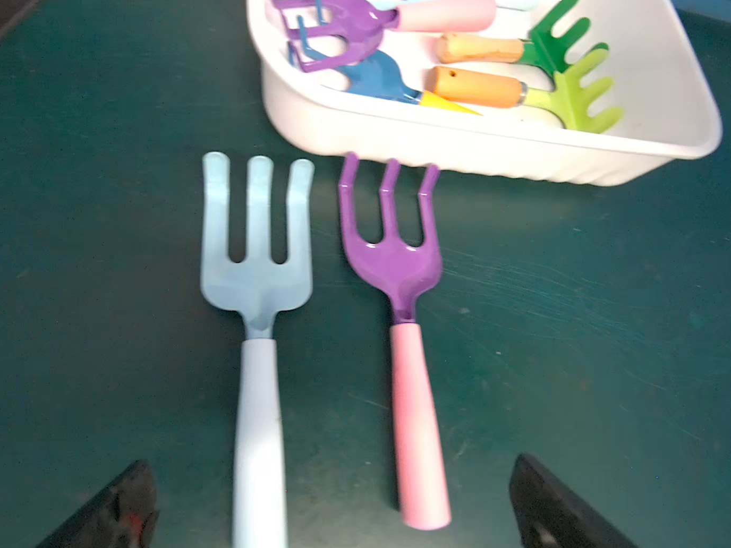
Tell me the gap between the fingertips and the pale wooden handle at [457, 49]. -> 11.7 inches
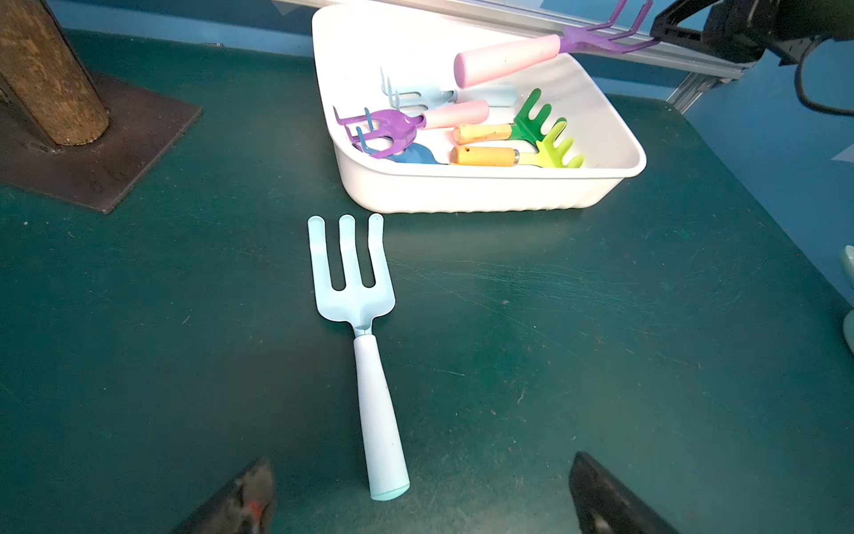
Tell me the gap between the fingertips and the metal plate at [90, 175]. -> 13.2 inches
